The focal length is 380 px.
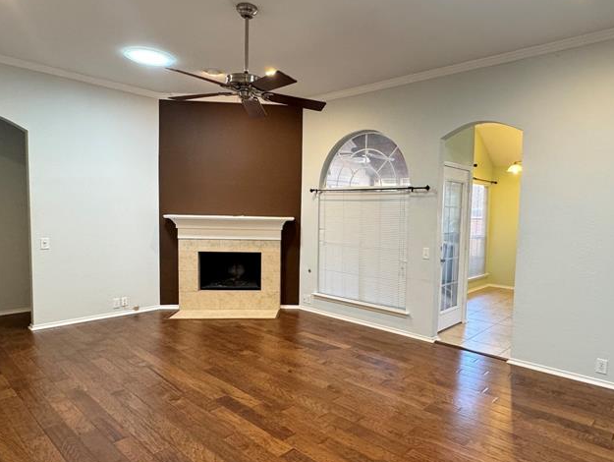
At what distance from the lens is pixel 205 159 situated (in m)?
6.02

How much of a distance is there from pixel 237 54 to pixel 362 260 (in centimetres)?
291

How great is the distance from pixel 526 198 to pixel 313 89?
122 inches

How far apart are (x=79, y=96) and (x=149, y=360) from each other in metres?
3.51

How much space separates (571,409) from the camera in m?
2.77

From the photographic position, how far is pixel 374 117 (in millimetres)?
4973

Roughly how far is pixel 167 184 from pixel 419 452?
5031 mm

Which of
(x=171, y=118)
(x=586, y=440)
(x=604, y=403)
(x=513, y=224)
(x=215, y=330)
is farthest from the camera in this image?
(x=513, y=224)

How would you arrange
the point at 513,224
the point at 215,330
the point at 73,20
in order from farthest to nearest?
1. the point at 513,224
2. the point at 215,330
3. the point at 73,20

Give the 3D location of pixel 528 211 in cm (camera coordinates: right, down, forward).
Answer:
(226, -19, 360)

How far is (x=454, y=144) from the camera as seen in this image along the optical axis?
4.67m

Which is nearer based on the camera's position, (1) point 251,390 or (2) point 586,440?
(2) point 586,440

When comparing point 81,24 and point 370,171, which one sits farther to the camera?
point 370,171

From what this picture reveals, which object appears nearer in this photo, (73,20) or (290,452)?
(290,452)

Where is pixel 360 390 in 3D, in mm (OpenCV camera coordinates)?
(491, 1382, 3244)

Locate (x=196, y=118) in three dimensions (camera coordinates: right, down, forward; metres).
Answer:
(-1.54, -1.65, 5.98)

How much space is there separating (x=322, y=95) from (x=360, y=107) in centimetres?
66

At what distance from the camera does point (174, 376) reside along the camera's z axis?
363 cm

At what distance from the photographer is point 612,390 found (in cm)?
303

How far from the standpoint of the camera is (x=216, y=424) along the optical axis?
2828 millimetres

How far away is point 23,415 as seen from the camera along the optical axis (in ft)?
10.1

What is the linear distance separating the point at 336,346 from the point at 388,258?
1.36 meters

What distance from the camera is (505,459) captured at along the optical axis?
2.24m
